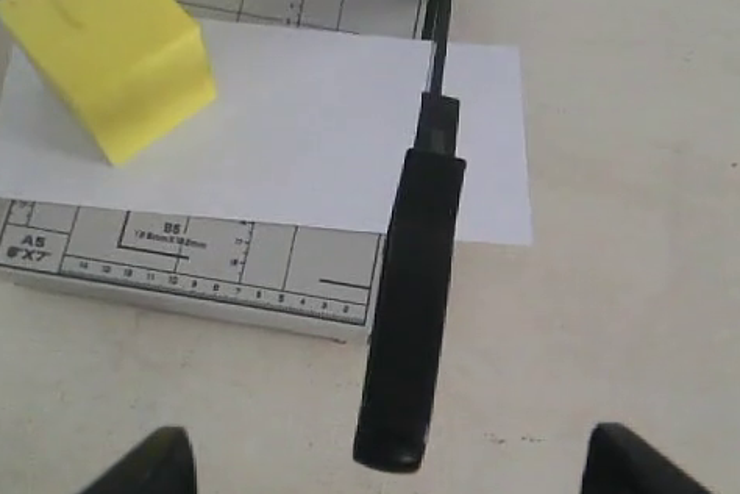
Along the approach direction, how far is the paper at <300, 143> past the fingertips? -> 27.6cm
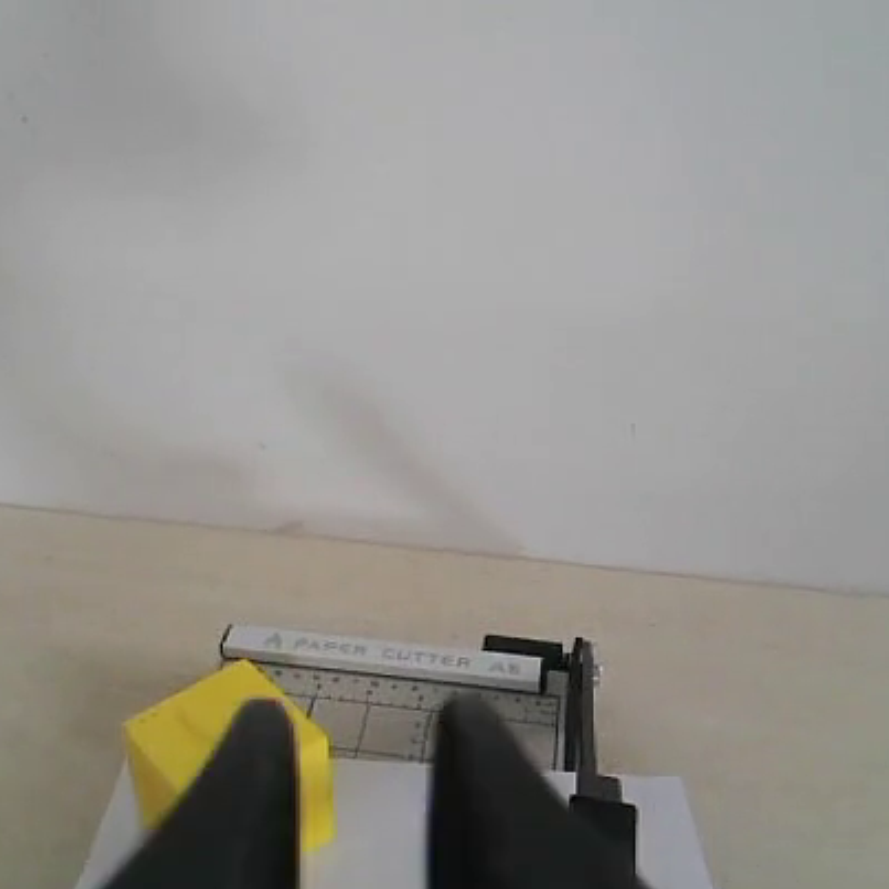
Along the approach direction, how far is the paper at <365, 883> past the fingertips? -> 25.9cm
